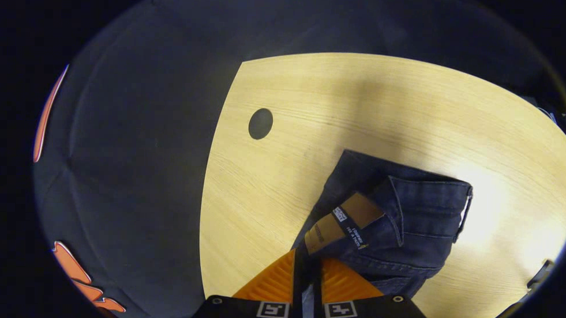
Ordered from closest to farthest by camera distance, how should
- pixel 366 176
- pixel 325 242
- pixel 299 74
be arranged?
pixel 325 242 < pixel 366 176 < pixel 299 74

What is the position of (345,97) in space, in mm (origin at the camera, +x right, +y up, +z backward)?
(88, 103, -244)

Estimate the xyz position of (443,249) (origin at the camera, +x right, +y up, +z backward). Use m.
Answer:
(0.180, -0.114, -0.125)

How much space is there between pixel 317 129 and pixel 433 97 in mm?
175

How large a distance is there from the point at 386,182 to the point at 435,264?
0.450 ft

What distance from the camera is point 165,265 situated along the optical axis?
14.50 inches

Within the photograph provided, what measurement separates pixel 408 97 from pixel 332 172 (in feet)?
0.512

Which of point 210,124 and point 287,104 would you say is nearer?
point 287,104

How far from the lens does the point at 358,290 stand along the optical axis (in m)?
0.071

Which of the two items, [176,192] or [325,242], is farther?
[176,192]

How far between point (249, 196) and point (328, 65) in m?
0.303

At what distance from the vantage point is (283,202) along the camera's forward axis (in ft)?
0.952

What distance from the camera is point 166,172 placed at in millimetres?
362

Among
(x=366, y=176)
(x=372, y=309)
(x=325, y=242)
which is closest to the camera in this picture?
(x=372, y=309)

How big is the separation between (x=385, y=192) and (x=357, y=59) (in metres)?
0.230

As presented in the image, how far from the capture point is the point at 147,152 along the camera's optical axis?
0.312m

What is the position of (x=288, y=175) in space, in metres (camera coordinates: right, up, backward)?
(0.008, -0.029, -0.291)

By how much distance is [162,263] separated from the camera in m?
0.360

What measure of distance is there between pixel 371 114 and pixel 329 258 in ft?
0.659

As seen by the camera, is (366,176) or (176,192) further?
(176,192)

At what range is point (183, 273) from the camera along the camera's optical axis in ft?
1.397

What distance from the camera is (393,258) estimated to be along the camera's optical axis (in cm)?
15.1

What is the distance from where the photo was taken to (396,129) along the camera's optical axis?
0.194 metres
